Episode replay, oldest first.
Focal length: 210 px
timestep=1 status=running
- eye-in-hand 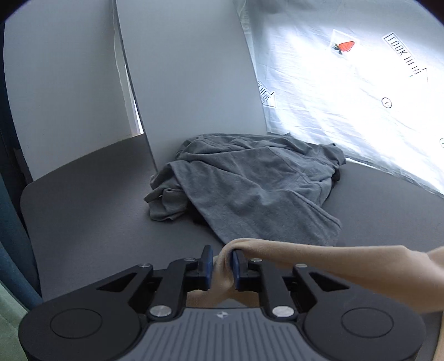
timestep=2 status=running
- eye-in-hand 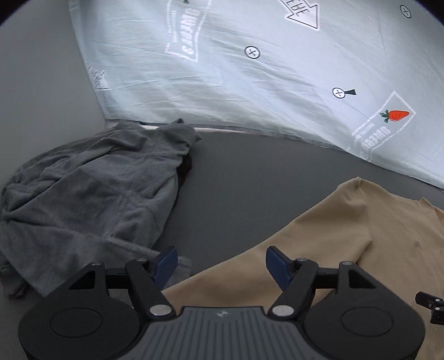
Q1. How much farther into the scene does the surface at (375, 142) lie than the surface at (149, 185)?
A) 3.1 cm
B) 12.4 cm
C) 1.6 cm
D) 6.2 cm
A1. B

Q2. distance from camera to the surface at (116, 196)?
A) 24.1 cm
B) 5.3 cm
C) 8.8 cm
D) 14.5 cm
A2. A

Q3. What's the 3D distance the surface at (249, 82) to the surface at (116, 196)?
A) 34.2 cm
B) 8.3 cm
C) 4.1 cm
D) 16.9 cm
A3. A

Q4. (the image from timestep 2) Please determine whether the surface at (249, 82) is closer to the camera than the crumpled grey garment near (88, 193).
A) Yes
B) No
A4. B

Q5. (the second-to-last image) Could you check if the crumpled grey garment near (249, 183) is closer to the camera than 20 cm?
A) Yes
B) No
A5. B

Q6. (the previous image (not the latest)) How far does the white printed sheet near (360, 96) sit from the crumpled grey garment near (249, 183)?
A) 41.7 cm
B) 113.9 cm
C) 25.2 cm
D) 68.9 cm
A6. A

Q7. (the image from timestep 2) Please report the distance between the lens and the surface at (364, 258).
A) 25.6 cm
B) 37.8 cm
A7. A

